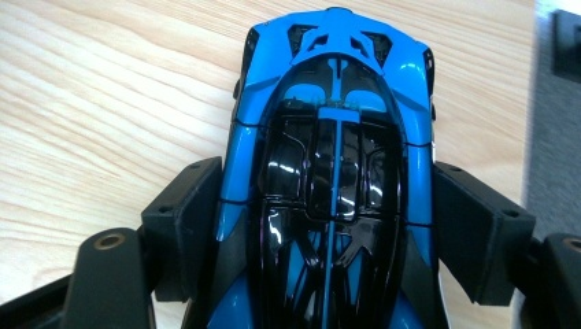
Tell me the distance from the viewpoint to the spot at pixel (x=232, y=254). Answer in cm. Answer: 7.5 cm
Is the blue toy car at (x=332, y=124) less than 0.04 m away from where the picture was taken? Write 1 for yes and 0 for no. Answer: 0
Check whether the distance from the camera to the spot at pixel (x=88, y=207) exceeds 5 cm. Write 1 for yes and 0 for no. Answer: 1
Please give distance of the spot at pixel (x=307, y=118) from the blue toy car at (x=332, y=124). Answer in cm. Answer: 0.7 cm
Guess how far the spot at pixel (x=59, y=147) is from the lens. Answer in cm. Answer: 12.5 cm
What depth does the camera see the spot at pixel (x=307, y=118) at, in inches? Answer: 3.3 in
